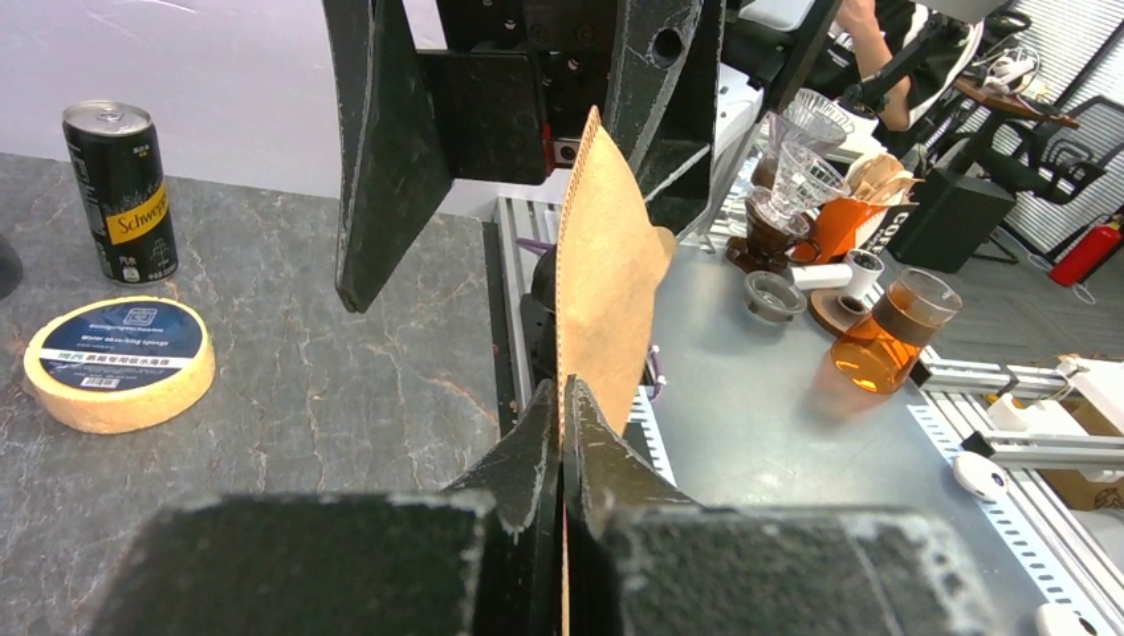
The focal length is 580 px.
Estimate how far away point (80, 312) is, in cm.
42.4
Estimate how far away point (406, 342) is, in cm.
54.1
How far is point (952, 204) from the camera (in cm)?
289.2
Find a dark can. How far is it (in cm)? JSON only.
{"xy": [106, 126], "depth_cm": 41.9}
